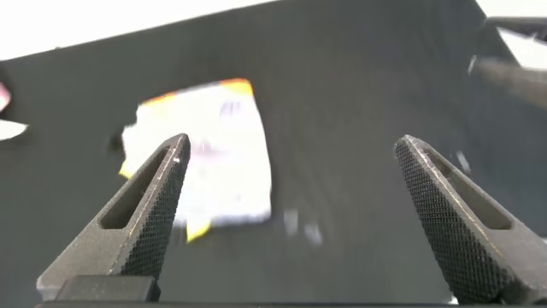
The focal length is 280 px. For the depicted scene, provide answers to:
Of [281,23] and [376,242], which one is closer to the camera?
[376,242]

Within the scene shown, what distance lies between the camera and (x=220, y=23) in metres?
0.48

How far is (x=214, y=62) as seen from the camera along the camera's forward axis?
457 mm

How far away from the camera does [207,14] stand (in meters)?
0.48

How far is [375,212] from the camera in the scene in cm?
43.4

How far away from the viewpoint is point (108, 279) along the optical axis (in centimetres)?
5.7

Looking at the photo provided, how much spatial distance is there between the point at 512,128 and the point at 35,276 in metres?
0.81

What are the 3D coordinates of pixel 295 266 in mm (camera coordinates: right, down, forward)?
(38, 159, 386)

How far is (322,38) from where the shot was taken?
1.698ft

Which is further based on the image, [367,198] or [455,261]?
[367,198]

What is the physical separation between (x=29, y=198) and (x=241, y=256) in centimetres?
28.1

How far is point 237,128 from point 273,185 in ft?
0.34

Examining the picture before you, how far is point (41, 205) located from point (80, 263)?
1.241ft

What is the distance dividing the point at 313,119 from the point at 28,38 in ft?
1.41

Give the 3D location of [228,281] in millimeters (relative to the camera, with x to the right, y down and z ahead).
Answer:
(-52, 170, 363)

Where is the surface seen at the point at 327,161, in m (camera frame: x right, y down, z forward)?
(0.096, 0.013, 0.444)

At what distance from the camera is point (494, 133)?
53.0cm

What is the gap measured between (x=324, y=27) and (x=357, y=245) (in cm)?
39.5

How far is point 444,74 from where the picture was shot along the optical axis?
55.0cm

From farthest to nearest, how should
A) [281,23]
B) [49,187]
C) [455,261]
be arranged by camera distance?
[281,23] → [49,187] → [455,261]

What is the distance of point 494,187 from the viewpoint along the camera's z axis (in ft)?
1.61

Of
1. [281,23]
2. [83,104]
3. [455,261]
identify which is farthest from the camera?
[281,23]
